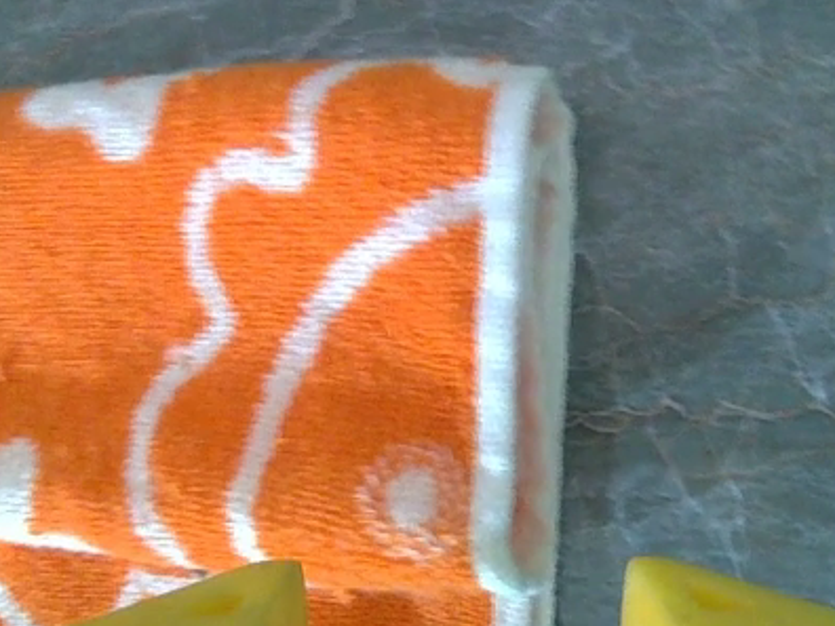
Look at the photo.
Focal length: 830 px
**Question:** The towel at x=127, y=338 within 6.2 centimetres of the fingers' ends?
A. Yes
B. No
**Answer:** B. No

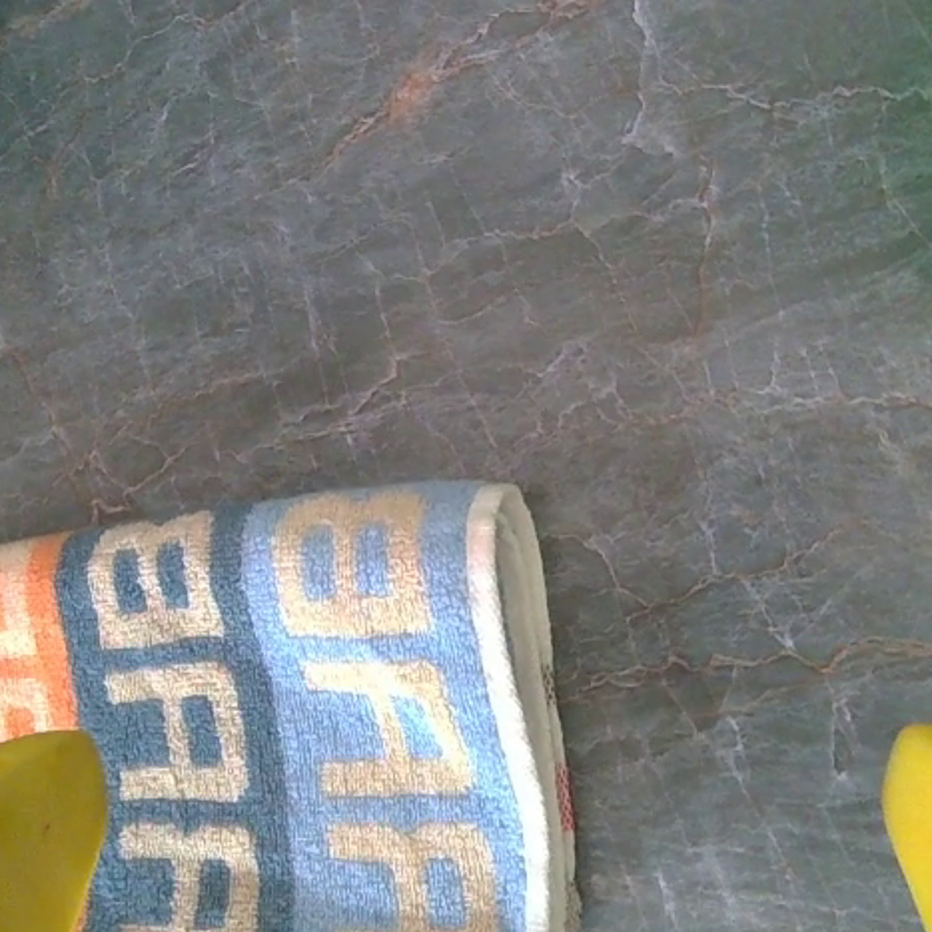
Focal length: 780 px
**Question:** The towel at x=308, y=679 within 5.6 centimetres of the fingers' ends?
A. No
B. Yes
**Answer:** A. No

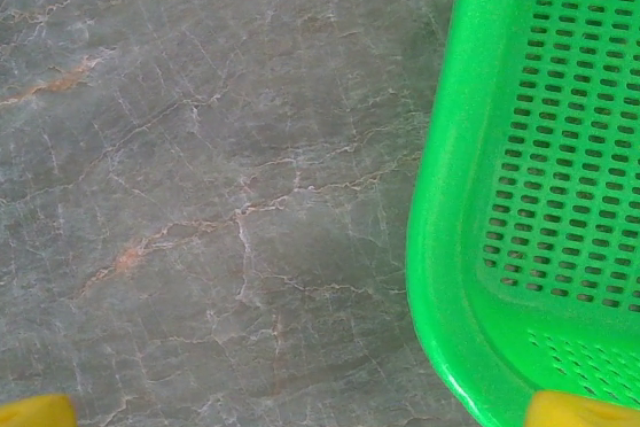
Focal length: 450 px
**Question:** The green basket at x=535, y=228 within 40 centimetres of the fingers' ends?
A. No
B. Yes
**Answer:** B. Yes

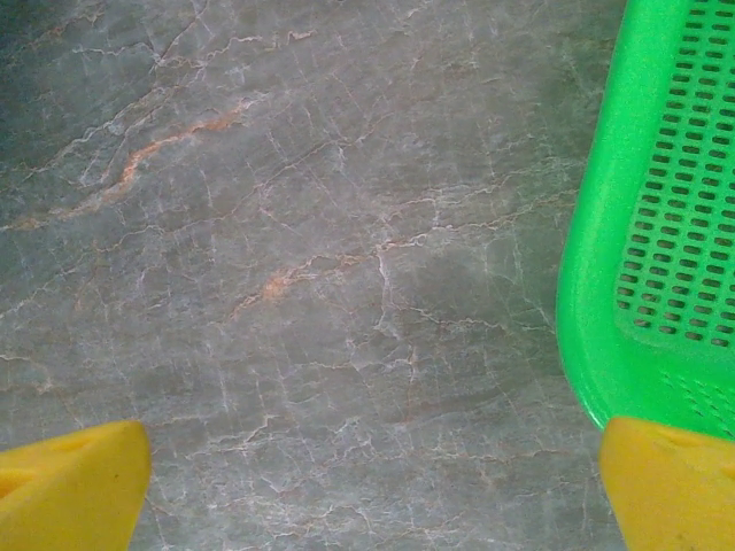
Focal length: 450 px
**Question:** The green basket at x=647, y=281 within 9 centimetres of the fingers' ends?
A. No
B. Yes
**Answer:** A. No

